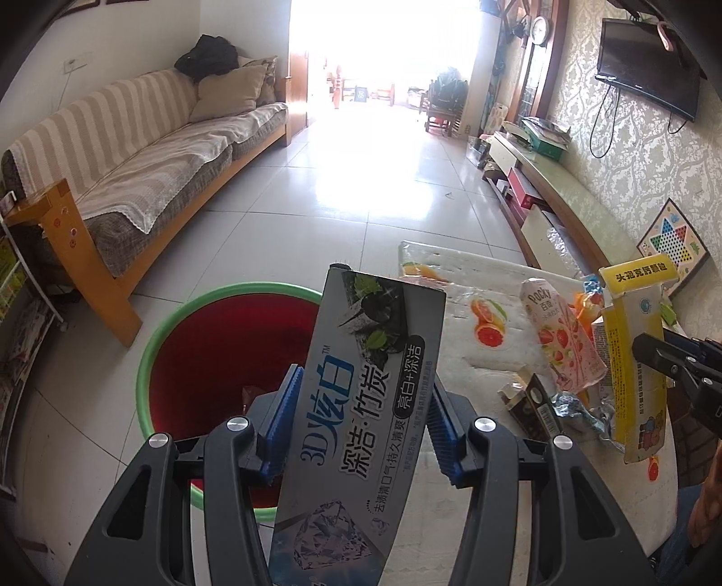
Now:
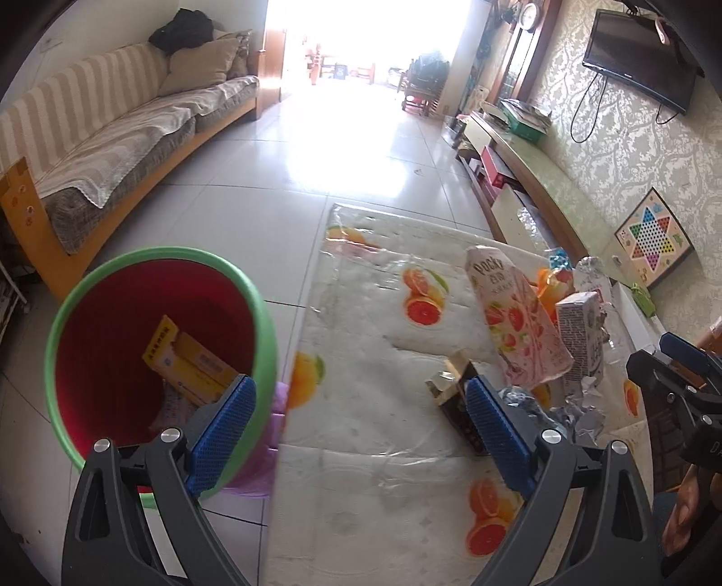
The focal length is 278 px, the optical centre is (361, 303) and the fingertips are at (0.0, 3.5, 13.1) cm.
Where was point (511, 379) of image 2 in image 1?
[561, 386]
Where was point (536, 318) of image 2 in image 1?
[577, 336]
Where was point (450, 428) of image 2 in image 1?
[518, 427]
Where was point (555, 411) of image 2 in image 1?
[593, 410]
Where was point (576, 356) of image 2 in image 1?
[609, 365]
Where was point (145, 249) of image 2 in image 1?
[233, 285]
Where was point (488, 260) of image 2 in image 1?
[538, 291]
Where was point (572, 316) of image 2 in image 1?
[605, 332]
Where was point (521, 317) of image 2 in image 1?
[566, 336]
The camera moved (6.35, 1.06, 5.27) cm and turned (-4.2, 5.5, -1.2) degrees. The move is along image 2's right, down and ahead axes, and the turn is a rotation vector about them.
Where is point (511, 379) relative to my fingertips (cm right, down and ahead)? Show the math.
Match in image 1: (561, 386)
Lens distortion: too large to triangulate
Depth ≈ 22.5 cm
Right of the camera ≈ 14.0 cm
Down from the camera ≈ 7.0 cm
Offset = (right, down, depth) − fingertips = (14.0, 7.0, 22.5) − (0.0, 3.5, 13.1) = (14.0, 3.5, 9.4) cm
If I closed now, would that point be between the fingertips? no
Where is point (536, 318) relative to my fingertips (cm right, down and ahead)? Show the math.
Match in image 1: (577, 336)
Lens distortion: too large to triangulate
Depth ≈ 24.7 cm
Right of the camera ≈ 18.1 cm
Down from the camera ≈ 1.5 cm
Offset = (right, down, depth) − fingertips = (18.1, 1.5, 24.7) − (0.0, 3.5, 13.1) = (18.1, -2.0, 11.6) cm
If I closed now, would that point be between the fingertips? no
